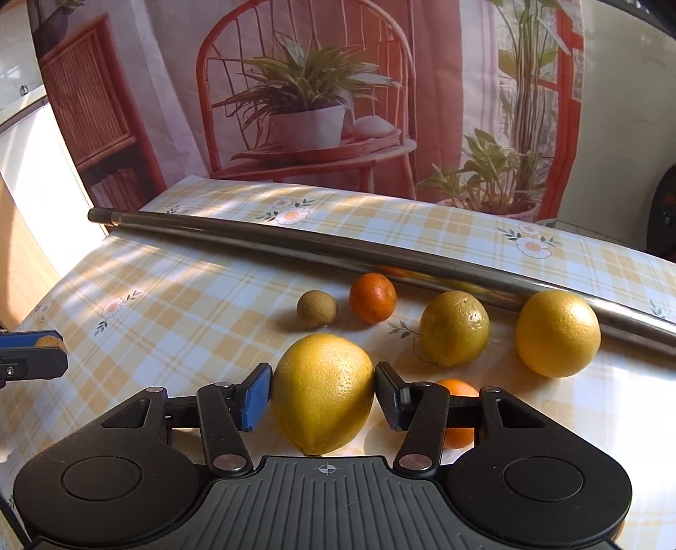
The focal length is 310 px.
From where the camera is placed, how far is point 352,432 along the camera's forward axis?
12.2cm

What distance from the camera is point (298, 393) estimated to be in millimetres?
120

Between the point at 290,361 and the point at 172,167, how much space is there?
1.956ft

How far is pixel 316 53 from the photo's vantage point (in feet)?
1.445

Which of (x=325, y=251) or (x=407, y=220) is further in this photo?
(x=407, y=220)

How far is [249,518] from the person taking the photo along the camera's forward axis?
43 mm

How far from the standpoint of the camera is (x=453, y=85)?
1.640 feet

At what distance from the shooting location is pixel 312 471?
0.183ft

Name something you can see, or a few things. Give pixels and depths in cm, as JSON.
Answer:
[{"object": "metal pole", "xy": [338, 249], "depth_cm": 25.9}, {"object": "greenish lemon", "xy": [454, 328], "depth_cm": 17.3}, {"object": "orange", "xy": [558, 333], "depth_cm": 14.6}, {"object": "mandarin", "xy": [373, 297], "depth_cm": 21.5}, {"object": "checked bench", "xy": [178, 296], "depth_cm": 28.8}, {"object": "big lemon", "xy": [323, 391], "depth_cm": 12.0}]

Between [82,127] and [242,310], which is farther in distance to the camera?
[82,127]

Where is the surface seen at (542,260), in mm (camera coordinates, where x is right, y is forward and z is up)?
(209, 250, 34)

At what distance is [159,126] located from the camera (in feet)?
1.614

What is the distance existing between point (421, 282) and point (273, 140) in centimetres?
47.0

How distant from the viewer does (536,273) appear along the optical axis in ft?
0.783

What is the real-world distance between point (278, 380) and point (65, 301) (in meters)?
0.382

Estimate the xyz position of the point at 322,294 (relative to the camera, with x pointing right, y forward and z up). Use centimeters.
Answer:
(-0.2, 22.9, 0.1)

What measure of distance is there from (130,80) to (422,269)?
0.612 metres

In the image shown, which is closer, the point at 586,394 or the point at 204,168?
the point at 586,394
